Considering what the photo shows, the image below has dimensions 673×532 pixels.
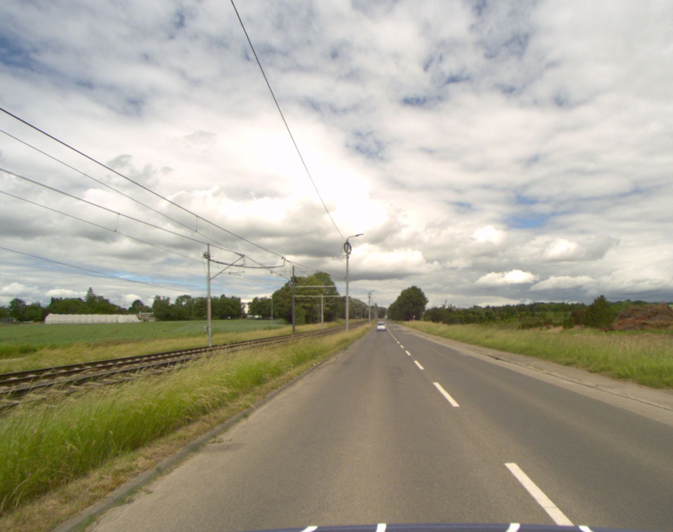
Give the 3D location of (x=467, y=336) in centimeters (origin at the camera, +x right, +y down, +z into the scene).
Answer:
(1082, 567, 3091)

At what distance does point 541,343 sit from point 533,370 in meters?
5.70

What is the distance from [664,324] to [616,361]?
40.1 metres

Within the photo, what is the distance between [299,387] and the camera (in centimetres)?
1057

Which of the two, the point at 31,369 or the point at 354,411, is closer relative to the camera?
the point at 354,411

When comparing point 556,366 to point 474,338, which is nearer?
point 556,366

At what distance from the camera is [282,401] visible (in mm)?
8657

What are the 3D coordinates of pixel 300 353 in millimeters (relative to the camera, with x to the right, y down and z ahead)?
(-1256, 3154, 14100)

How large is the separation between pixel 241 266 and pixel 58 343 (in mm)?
14319

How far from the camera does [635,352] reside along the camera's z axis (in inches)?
423

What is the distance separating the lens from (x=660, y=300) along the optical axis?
60.7 m

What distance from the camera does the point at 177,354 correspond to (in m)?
23.8

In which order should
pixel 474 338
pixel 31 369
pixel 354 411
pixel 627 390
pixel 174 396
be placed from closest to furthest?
pixel 174 396 < pixel 354 411 < pixel 627 390 < pixel 31 369 < pixel 474 338

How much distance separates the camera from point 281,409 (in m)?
7.81

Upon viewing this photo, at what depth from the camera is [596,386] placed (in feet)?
30.1

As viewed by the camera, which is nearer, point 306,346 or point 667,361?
point 667,361

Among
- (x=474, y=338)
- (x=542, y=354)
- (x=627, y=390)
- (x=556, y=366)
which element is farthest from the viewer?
(x=474, y=338)

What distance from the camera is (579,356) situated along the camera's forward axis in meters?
12.8

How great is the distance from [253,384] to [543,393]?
270 inches

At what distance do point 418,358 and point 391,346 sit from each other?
8.65m

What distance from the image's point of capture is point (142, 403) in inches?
197

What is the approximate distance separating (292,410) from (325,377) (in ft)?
15.1

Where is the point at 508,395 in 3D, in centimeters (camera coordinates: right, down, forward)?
(395, 292, 827)
